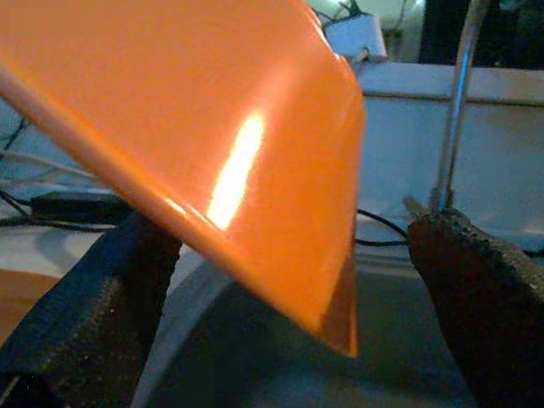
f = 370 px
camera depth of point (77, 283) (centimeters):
6.4
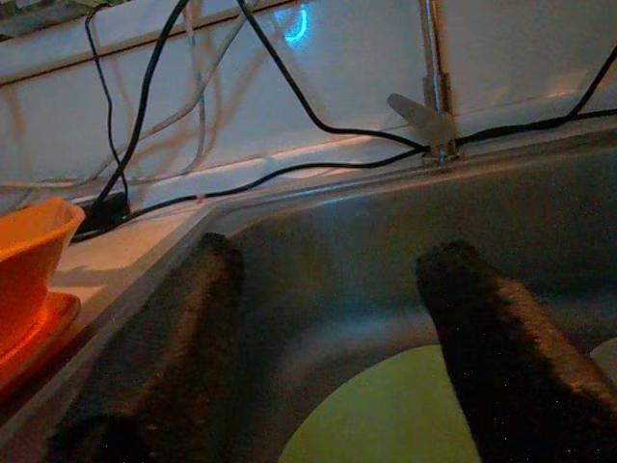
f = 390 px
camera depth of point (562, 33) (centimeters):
41.0
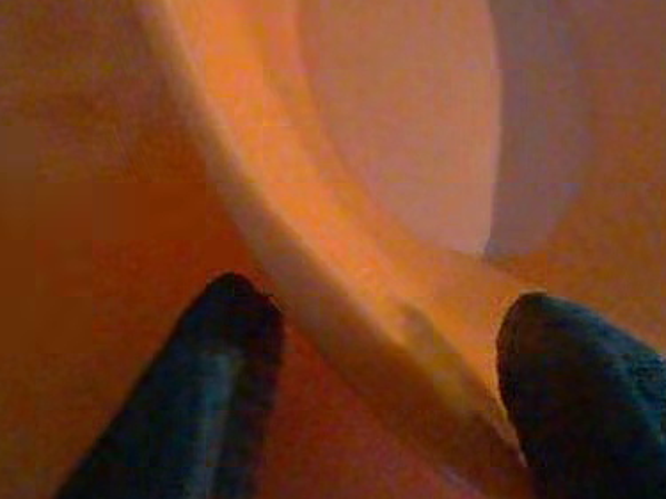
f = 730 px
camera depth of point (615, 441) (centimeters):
6.9
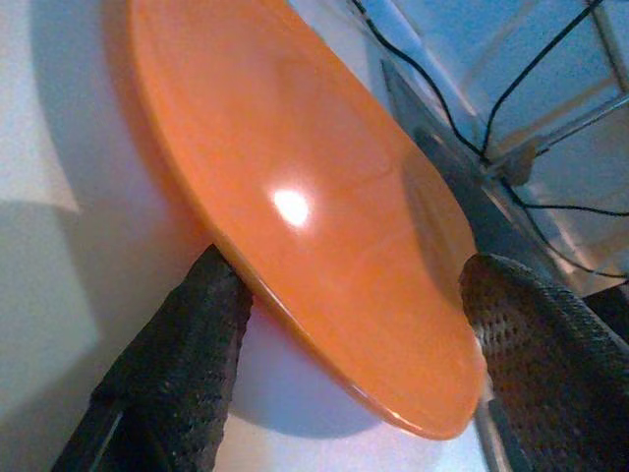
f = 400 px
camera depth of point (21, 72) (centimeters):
9.8
